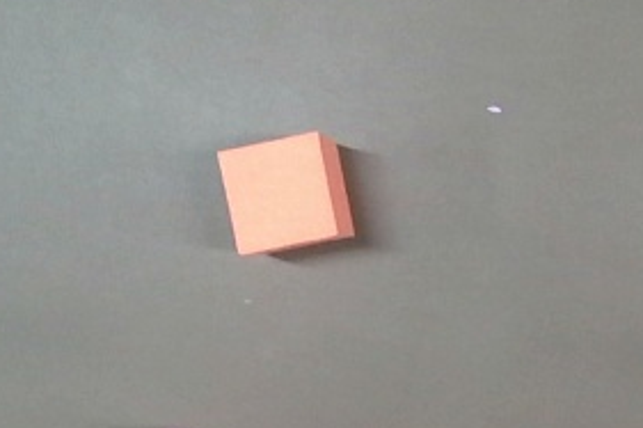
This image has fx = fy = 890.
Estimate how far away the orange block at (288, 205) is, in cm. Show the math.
Physical size ≈ 6.0 cm
Edge pixels: (276, 141), (297, 247)
Size in the image = sqrt((297 - 276)^2 + (247 - 141)^2) = 108 px
Distance from the camera = focal length * physical size / size in the image = 890 * 6.0 / 108 = 49.4 cm
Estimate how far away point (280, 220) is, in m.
0.50
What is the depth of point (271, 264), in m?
0.57
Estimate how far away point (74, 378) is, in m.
0.58
